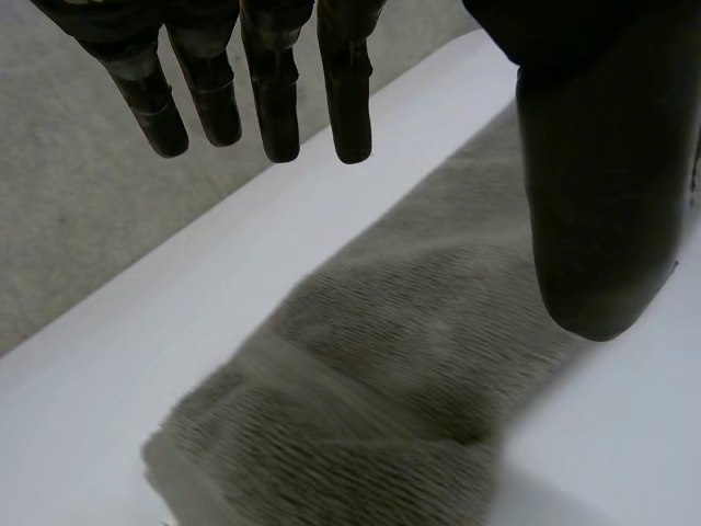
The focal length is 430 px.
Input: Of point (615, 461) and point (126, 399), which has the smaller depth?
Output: point (615, 461)
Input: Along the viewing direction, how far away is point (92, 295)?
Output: 59.3 centimetres
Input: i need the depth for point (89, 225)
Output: 58.6 centimetres
